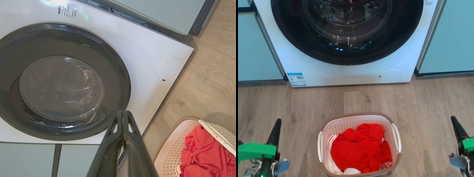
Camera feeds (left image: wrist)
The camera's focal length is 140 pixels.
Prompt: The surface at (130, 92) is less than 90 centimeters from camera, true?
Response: yes

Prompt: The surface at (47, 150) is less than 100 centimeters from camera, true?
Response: yes

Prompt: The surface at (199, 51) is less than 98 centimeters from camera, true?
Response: yes

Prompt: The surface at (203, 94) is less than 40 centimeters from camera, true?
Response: no

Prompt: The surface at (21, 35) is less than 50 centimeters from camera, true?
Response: yes

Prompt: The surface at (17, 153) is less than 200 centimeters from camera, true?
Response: yes

